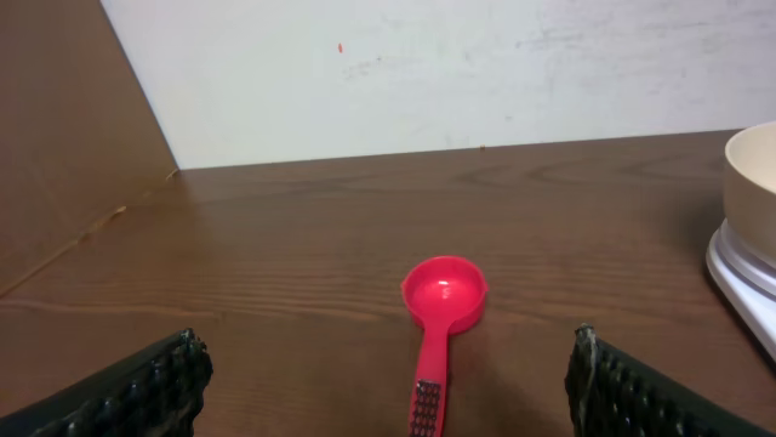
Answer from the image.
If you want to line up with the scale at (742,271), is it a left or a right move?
right

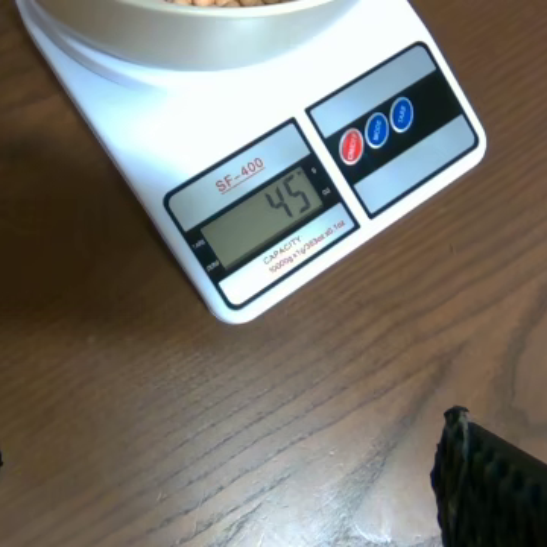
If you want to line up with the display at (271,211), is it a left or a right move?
right

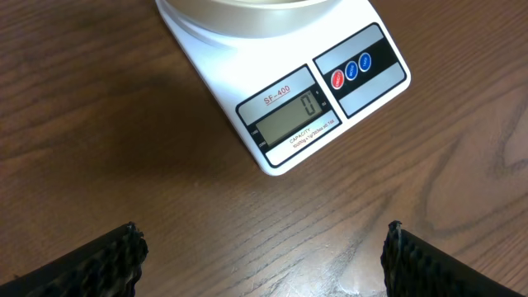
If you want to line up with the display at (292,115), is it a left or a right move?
right

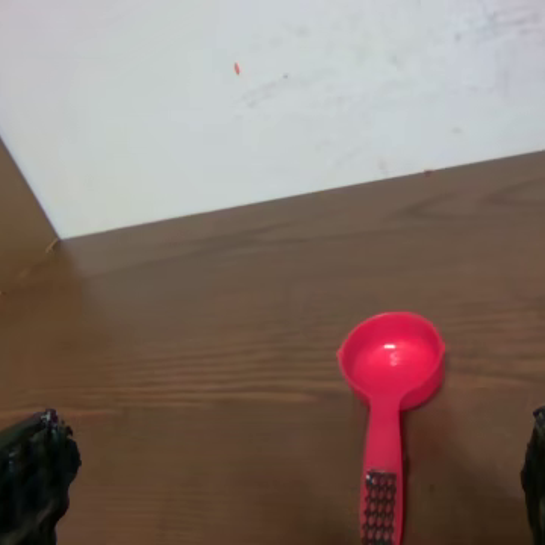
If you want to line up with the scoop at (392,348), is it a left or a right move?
right

